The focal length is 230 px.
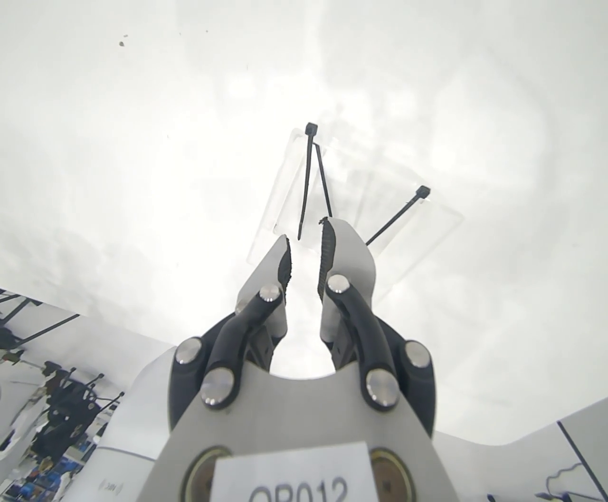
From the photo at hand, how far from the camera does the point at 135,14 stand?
120mm

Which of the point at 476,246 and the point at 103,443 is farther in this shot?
the point at 103,443

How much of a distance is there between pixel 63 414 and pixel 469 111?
503.4 centimetres

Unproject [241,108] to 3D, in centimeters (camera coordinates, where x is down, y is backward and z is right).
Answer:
(-8.2, -13.5, -4.2)

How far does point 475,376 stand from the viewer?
21.3cm

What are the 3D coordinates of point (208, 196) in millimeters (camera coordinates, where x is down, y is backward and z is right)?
(-35, -175, -82)

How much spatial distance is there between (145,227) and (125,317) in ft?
0.668

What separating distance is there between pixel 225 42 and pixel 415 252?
179 mm

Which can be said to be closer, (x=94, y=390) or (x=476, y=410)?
(x=476, y=410)

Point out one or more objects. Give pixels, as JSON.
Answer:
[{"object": "clear stand", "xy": [428, 236]}]

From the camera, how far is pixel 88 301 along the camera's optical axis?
1.040 feet

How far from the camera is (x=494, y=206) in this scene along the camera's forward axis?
13.4 cm

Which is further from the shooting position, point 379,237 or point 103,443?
point 103,443

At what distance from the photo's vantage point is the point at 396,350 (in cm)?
6.5

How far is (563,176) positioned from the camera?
0.387ft

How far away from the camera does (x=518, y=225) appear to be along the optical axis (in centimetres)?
13.6

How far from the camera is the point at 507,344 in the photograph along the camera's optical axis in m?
0.186

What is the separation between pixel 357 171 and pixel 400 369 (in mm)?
113
